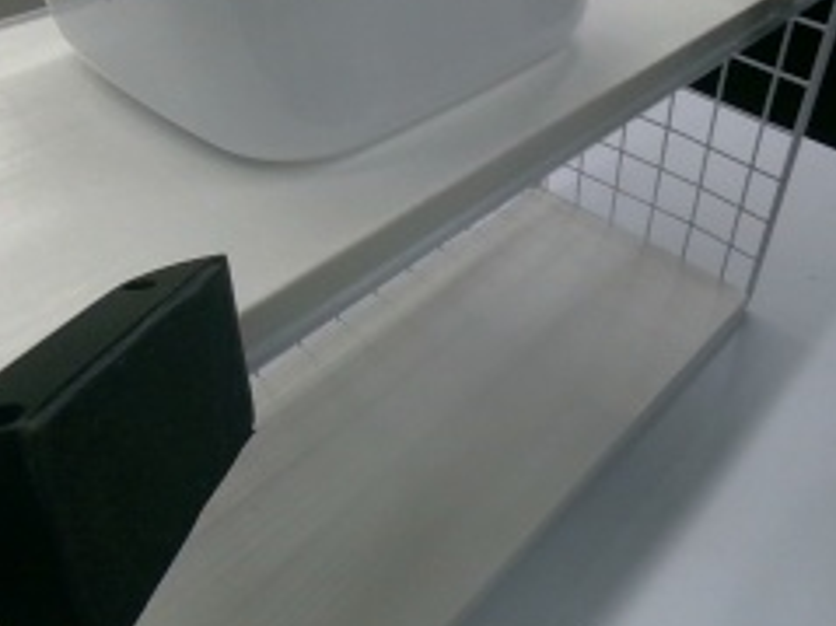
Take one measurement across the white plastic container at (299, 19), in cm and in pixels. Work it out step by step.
True size ≈ 12.9 cm
Edges: (61, 26), (571, 26)
Size in the image = 571 - 61 = 510 px
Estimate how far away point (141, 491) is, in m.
0.069
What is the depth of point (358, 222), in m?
0.153
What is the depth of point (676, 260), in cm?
44.0
